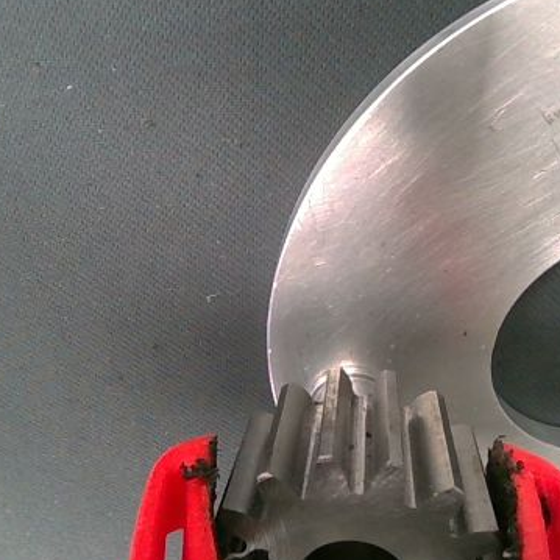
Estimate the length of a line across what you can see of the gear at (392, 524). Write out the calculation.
Actual span ≈ 3.6 cm
Opposite edges: (219, 524), (495, 524)
Span in pixels = 495 - 219 = 276 px
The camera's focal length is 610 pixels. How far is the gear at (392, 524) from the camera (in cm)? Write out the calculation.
Depth = focal length * actual span / span in pixels = 610 * 3.6 / 276 = 8.0 cm
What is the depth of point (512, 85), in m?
0.094
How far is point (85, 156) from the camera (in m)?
0.109
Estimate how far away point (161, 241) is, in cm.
11.7
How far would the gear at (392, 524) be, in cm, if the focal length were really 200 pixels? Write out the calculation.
Depth = focal length * actual span / span in pixels = 200 * 3.6 / 276 = 2.6 cm
